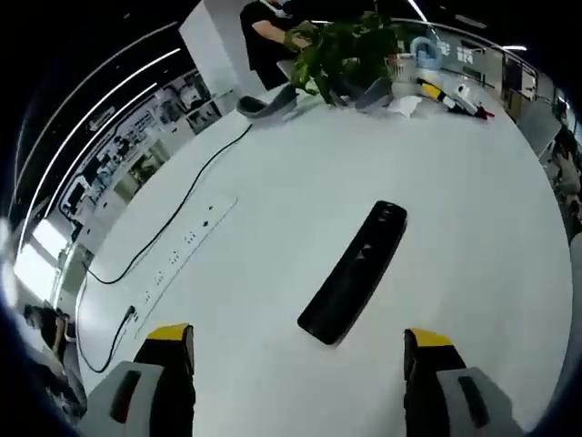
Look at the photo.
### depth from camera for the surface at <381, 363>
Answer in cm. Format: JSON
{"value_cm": 12}

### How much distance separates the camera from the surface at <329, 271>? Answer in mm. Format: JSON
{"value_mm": 183}

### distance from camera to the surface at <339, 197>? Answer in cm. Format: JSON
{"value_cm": 23}

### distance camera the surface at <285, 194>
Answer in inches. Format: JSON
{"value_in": 10}

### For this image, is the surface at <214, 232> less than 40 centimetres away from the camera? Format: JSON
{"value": true}

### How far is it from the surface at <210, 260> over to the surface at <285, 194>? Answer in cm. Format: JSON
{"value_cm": 14}

